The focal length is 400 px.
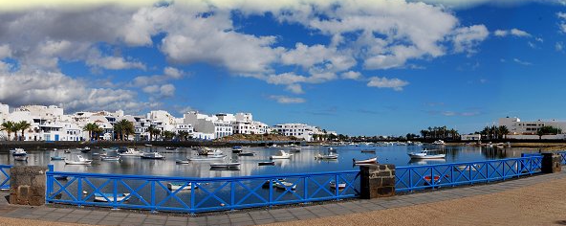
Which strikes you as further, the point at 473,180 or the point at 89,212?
the point at 473,180

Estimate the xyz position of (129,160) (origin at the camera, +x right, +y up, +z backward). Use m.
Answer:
(-25.93, -8.07, -70.05)

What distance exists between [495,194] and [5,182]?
1600 centimetres

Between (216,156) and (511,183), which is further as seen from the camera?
(216,156)

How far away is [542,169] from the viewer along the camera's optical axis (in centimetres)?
2004

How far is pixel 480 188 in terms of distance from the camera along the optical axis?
46.9 ft

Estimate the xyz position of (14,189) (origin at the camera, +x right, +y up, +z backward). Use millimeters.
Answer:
(-7092, -2025, -11139)

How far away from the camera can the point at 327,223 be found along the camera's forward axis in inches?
351

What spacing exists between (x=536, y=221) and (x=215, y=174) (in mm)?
41570

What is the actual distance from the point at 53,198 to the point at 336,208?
7789 mm

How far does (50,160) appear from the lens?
66.9 metres

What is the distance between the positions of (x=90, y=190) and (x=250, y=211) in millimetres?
23683

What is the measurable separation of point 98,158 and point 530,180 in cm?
7045

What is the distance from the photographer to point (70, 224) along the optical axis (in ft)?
29.4

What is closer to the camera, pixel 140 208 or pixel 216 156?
pixel 140 208

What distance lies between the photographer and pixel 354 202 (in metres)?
11.5

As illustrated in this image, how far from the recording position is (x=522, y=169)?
1924 centimetres

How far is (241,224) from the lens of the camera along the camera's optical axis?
8926 mm

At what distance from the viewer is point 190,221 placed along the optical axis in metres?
9.30

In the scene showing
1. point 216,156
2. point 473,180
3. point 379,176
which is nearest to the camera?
point 379,176

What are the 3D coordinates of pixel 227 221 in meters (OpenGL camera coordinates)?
(-1.27, -2.48, -9.25)

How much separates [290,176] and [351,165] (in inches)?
2068

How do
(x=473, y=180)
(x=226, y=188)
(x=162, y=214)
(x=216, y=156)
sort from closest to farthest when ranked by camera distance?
(x=162, y=214) → (x=473, y=180) → (x=226, y=188) → (x=216, y=156)
